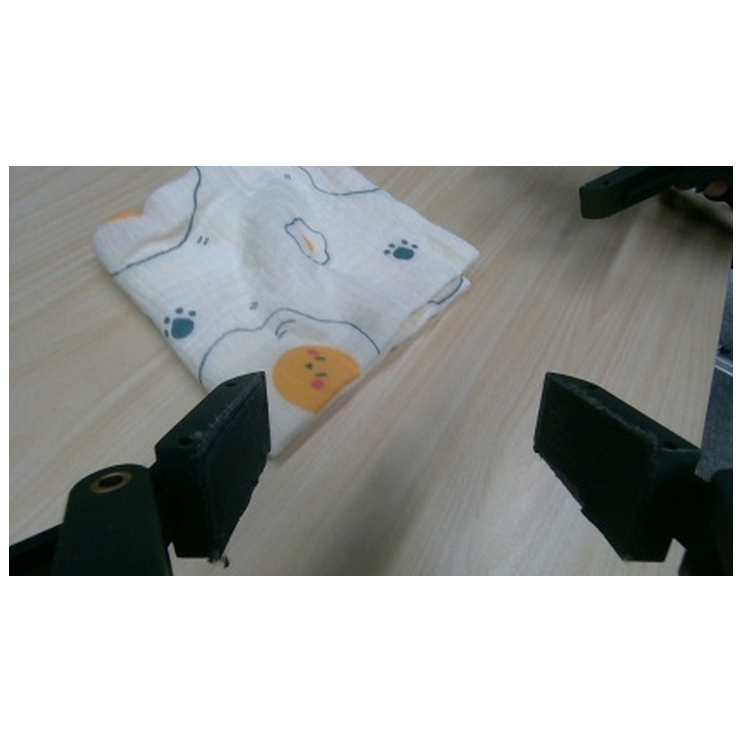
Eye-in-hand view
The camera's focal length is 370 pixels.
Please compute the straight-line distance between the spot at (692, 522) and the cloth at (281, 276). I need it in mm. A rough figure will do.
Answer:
~164 mm
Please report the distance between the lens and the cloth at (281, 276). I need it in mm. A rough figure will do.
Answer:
~175 mm
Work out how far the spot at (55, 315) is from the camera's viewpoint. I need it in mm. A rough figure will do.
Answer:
~169 mm
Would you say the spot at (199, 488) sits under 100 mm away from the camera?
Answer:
yep
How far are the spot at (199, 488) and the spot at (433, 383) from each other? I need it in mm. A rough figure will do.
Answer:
~127 mm
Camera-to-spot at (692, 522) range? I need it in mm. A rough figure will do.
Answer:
~64 mm
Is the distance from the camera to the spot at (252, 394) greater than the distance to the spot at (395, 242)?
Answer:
nope
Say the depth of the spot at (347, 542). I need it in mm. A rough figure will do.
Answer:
~138 mm
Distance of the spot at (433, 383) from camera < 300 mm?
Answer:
yep
